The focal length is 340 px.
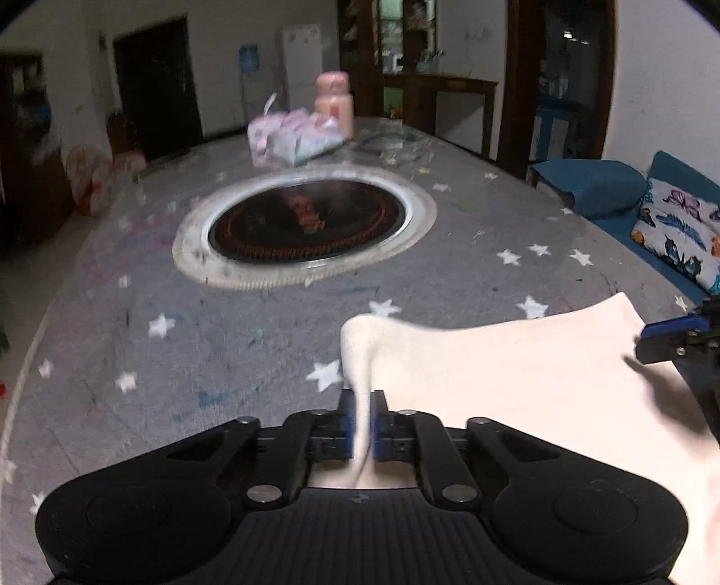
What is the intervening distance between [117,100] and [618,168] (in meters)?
5.006

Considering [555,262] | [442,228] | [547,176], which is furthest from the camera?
[547,176]

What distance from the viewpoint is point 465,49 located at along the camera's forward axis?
1.906 m

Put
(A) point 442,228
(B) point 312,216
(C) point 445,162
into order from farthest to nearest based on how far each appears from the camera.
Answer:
(C) point 445,162 → (B) point 312,216 → (A) point 442,228

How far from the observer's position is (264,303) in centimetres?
25.9

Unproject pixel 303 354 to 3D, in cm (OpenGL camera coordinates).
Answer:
(-3.9, -2.5, -21.7)

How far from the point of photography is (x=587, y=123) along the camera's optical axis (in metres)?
2.288

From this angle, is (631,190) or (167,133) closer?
(631,190)

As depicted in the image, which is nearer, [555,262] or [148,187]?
[555,262]

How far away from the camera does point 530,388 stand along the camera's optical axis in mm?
181

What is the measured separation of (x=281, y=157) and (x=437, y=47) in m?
2.722

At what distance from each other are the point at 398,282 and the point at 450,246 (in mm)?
78

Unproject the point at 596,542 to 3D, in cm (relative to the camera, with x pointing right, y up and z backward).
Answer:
(4.0, -3.8, -3.6)

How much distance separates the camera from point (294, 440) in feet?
0.281

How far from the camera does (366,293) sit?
0.858 ft

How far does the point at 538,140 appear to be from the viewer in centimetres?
235.7

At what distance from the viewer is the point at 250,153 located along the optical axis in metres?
0.621

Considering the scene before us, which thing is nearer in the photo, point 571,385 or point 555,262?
point 571,385

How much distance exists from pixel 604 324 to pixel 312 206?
34.4cm

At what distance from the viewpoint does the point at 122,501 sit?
0.145 ft

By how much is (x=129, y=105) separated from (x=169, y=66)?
71.6 centimetres

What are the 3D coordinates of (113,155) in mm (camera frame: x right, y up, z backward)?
(-2884, 1866, -2735)

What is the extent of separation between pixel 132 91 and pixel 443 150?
455.5 centimetres
